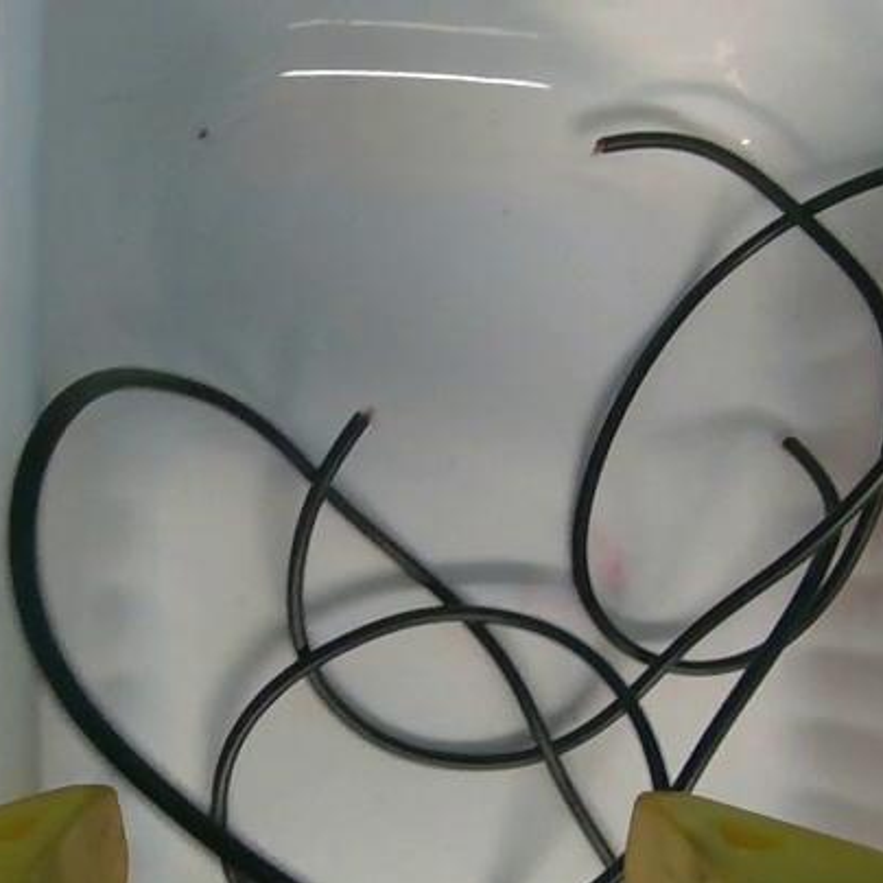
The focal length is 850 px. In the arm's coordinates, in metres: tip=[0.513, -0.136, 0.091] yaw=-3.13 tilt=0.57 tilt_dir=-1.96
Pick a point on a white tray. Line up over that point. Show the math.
White tray: at (429, 243)
Going straight down, the gripper lands at: (286, 720)
Gap right in the image ≈ 0.027 m
Gap up in the image ≈ 0.094 m
Image right, in the arm's axes = (cos(yaw), sin(yaw)) = (cos(-3.13), sin(-3.13)) = (-1.000, -0.012)
Image up, in the arm's axes = (-sin(yaw), cos(yaw)) = (0.012, -1.000)
Move = gap right * image right + gap up * image up = 0.027 * (-1.000, -0.012) + 0.094 * (0.012, -1.000) = (-0.026, -0.094) m
New position = tip + move = (0.513, -0.136) + (-0.026, -0.094) = (0.487, -0.230) m
Length of the move = sqrt((-0.026)^2 + (-0.094)^2) = 0.098 m
Lined up to begin with (within 0.02 m)? 0.098 >= 0.02, so no
